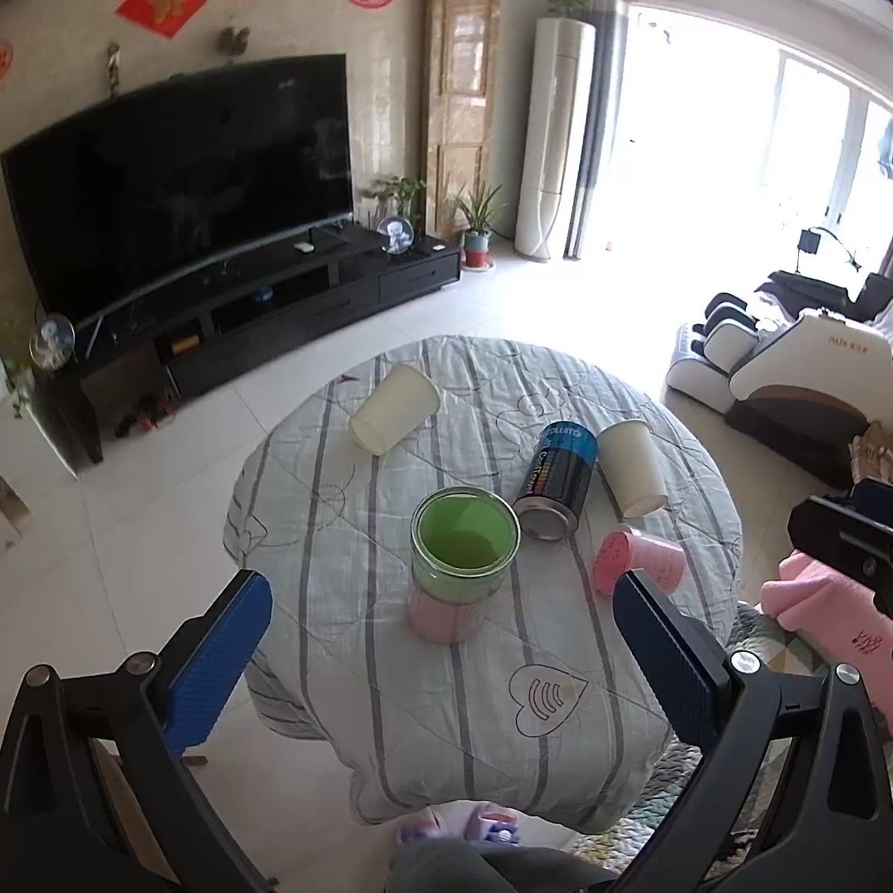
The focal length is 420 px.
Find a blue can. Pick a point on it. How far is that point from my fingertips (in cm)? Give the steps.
Where the fingertips would meet: at (438, 562), depth: about 13.1 cm
Blue can: at (556, 477), depth: about 38.5 cm
Forward = object depth - fingertip depth = 38.5 - 13.1 = 25.4 cm
Right of the fingertips: about 11.0 cm
Down from the fingertips: about -1.1 cm
Distance = sqrt(forward^2 + right^2 + down^2) = sqrt(25.4^2 + 11.0^2 + (-1.1)^2) = 27.7 cm
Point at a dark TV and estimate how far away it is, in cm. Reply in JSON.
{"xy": [181, 172], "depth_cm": 112.2}
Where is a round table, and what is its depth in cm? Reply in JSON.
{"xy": [586, 756], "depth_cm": 26.6}
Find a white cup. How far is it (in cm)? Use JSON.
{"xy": [632, 467], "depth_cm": 40.7}
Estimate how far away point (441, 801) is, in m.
0.278
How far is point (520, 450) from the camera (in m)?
0.487
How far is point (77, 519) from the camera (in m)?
1.144
